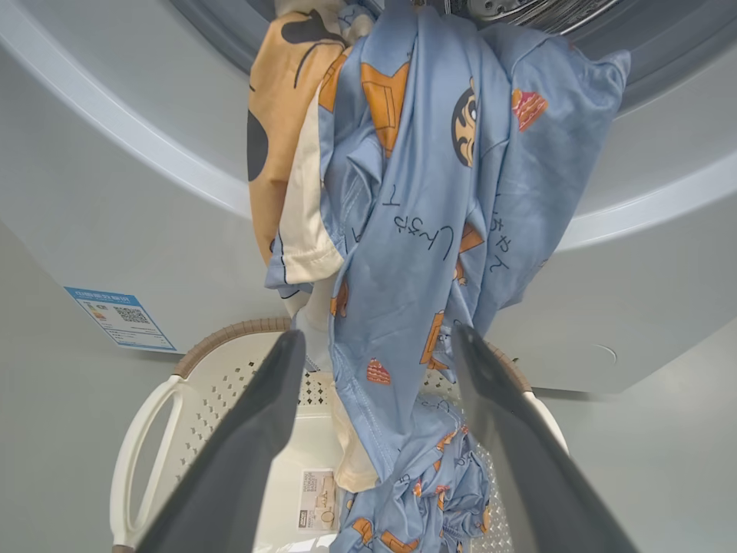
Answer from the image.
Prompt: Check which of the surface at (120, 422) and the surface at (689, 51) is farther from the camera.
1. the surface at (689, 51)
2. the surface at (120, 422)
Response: 2

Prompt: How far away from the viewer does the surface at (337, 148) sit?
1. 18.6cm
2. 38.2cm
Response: 1

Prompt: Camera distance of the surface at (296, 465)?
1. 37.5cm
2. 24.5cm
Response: 1

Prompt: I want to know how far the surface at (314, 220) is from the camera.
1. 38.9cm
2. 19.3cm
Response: 2

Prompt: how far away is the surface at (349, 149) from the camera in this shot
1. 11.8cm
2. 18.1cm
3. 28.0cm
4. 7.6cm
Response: 2

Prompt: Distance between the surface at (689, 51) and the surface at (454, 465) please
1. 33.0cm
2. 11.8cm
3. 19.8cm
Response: 1

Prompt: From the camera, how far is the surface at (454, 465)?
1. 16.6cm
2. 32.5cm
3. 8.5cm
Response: 2

